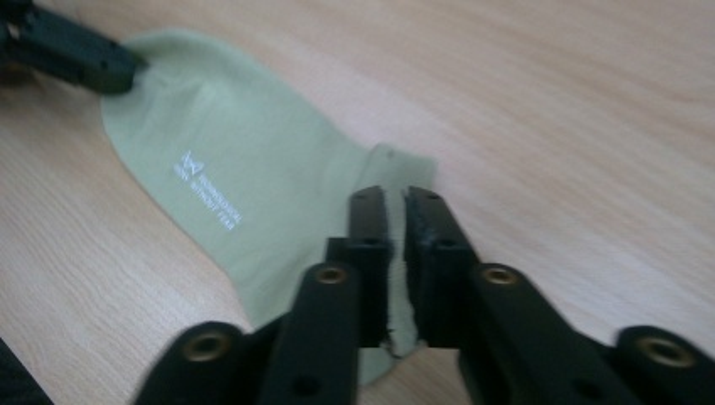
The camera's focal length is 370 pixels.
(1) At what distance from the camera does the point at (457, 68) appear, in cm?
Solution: Estimated at 17.9 cm.
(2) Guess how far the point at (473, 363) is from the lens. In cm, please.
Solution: Roughly 7.0 cm.
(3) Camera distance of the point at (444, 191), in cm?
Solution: I'd say 15.3 cm.
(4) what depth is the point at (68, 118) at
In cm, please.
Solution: Looks like 17.7 cm.
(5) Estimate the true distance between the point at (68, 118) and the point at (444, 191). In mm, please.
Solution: It comes to 182 mm.
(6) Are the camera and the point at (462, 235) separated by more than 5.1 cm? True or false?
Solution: True
